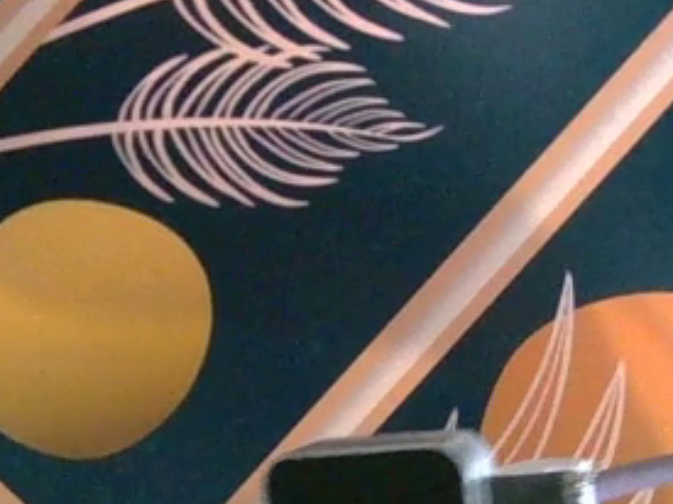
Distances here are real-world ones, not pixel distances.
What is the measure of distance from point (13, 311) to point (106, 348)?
2.73 inches

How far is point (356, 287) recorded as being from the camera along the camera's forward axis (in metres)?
0.655

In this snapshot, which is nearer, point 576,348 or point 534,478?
point 534,478

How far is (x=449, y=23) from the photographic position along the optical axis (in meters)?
0.676

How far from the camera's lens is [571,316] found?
0.647m

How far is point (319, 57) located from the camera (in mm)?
677

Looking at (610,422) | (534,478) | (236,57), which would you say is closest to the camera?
(534,478)

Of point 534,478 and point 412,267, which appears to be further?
point 412,267

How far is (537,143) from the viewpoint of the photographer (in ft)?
2.174

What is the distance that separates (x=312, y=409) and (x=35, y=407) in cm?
18.8

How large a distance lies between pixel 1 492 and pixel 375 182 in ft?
1.083

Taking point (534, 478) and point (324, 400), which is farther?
point (324, 400)

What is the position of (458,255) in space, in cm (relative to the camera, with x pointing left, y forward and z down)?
(-8.3, 65.5, 0.3)

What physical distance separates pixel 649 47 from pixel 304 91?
23.5cm

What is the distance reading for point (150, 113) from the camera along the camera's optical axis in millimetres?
676

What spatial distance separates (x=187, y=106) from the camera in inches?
26.61

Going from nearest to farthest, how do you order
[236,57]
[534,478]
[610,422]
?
1. [534,478]
2. [610,422]
3. [236,57]

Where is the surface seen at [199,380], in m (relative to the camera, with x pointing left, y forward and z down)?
(0.092, 0.651, 0.087)

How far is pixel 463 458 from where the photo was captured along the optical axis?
6.95 inches

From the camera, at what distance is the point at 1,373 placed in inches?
25.83

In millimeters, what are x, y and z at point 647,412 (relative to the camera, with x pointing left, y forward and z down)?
(-208, 637, 107)

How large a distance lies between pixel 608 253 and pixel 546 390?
0.331 feet

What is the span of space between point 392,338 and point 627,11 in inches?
10.77
